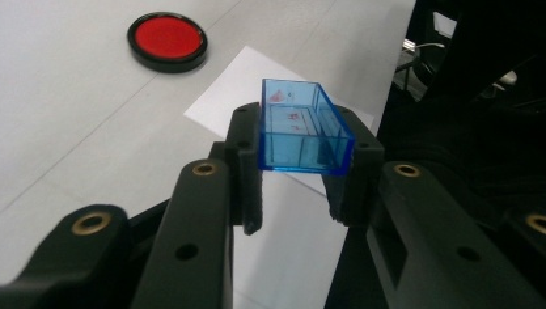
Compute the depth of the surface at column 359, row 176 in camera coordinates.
Maybe 3.4 inches.

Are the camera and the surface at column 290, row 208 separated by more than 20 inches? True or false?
False

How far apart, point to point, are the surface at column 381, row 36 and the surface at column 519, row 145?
About 7.9 inches.

